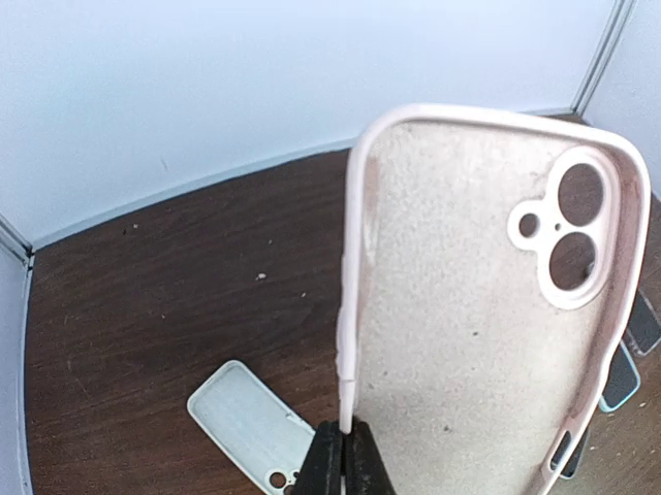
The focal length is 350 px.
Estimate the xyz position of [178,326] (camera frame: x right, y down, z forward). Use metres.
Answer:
(-0.182, 0.077, 0.358)

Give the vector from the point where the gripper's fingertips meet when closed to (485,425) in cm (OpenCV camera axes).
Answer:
(4.6, 0.1, 0.4)

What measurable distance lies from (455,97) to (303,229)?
0.359 meters

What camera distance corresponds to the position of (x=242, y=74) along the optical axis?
0.389 meters

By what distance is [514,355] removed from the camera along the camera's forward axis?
9.0cm

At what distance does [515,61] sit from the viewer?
0.503 m

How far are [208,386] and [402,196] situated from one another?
1.039ft

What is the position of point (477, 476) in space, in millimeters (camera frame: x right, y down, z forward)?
(52, 82, 106)

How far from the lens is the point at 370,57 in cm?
42.9

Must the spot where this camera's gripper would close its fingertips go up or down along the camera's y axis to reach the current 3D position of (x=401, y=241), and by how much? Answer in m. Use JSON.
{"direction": "up", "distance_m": 0.057}

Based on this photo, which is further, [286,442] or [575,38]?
[575,38]

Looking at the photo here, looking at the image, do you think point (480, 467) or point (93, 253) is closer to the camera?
point (480, 467)

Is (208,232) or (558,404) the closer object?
(558,404)

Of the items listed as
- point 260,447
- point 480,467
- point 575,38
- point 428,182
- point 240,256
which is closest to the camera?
point 428,182

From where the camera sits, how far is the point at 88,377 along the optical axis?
0.317 metres

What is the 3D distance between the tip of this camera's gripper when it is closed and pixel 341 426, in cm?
1.1

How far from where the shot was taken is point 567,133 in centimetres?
6.5

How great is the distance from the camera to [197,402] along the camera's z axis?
308mm

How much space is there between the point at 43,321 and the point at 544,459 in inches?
21.35

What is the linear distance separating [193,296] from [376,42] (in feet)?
1.332

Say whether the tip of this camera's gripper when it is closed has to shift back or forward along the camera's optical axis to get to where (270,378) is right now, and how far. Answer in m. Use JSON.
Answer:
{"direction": "forward", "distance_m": 0.237}

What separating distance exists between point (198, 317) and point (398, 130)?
0.352 m

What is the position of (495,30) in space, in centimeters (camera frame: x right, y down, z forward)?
(25.0, -36.8, 44.0)

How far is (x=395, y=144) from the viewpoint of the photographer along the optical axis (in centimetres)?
7.3

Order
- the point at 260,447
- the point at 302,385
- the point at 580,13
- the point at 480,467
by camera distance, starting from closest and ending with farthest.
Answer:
the point at 480,467 → the point at 260,447 → the point at 302,385 → the point at 580,13

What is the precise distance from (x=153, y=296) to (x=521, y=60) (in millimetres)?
697

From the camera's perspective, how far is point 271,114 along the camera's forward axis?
0.453 metres
